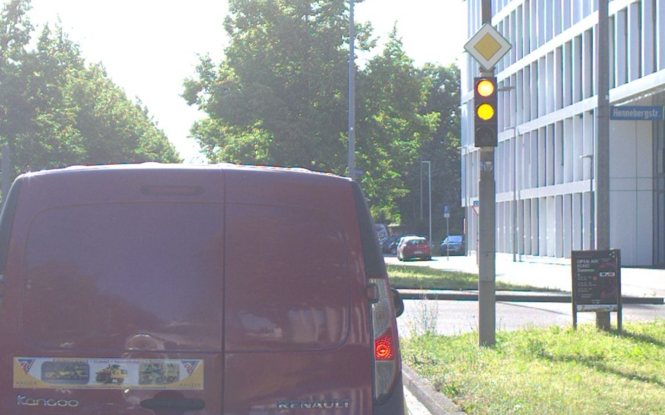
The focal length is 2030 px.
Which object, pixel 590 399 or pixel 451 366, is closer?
pixel 590 399

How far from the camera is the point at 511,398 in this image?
1660 cm

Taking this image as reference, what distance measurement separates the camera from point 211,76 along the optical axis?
6952cm

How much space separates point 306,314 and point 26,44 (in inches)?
2420

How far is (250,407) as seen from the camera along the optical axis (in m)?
7.46

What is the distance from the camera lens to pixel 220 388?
7447 mm

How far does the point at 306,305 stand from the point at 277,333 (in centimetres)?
15

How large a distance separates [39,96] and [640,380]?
169ft

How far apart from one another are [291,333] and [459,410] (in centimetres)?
895

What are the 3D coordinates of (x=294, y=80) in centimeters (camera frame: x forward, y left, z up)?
(6724, 127, 418)

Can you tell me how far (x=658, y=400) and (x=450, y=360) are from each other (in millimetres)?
4462

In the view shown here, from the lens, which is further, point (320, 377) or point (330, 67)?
point (330, 67)

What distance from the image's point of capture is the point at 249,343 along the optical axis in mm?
7505

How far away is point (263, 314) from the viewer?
24.6 feet

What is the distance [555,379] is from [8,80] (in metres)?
51.3

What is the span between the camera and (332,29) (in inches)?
2637

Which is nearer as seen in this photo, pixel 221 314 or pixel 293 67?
pixel 221 314

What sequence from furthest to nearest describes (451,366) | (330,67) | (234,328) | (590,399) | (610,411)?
(330,67) → (451,366) → (590,399) → (610,411) → (234,328)

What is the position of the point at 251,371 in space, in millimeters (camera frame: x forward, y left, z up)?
(7456, 300, -600)

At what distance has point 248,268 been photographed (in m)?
7.48

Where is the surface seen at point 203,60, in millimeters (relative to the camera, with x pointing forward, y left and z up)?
(69524, 4413, 4989)

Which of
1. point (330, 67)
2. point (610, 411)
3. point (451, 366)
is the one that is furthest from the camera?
point (330, 67)

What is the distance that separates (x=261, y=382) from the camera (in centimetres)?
745
